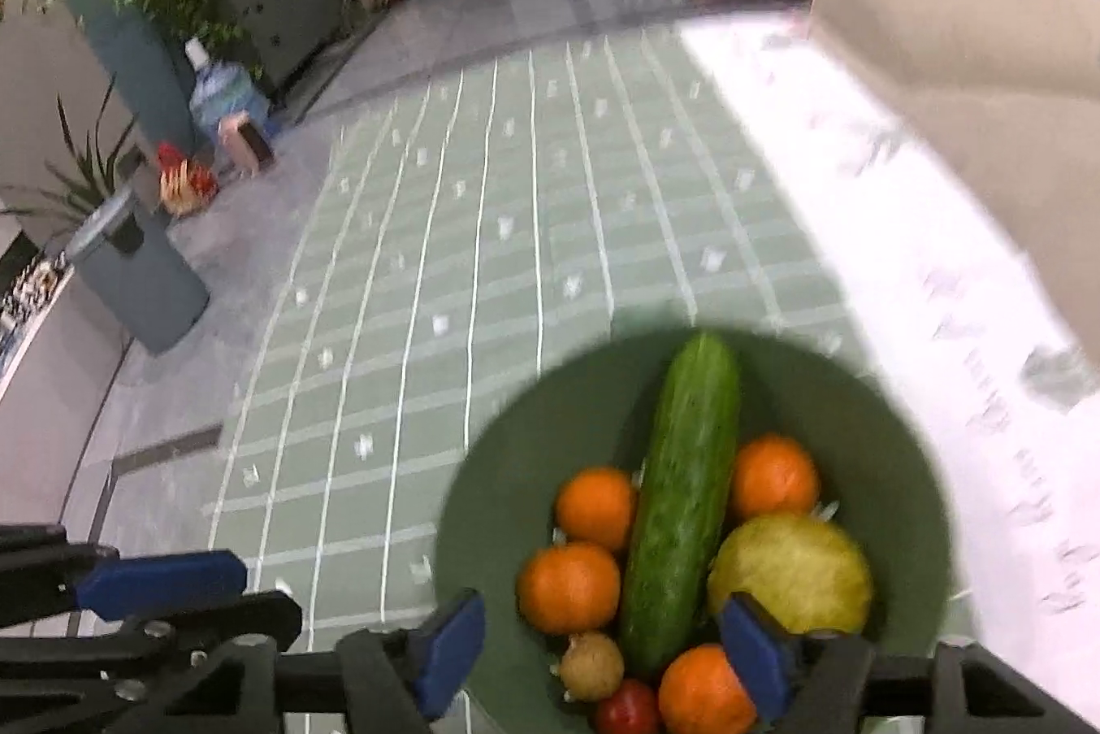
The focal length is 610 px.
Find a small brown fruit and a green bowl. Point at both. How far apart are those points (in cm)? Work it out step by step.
Small brown fruit: pixel (592, 667), depth ≈ 22.8 cm
Green bowl: pixel (883, 432), depth ≈ 22.7 cm
Offset in the image plane ≈ 14.9 cm
Depth offset = 22.8 - 22.7 = 0.1 cm
Total distance = sqrt(offset in the image plane^2 + depth offset^2) = sqrt(14.9^2 + 0.1^2) = 14.9 cm
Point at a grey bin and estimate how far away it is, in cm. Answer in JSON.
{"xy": [140, 277], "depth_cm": 110.5}
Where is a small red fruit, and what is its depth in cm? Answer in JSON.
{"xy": [627, 712], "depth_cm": 22.5}
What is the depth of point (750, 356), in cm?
26.2
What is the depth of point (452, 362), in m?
0.39
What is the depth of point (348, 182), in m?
0.59
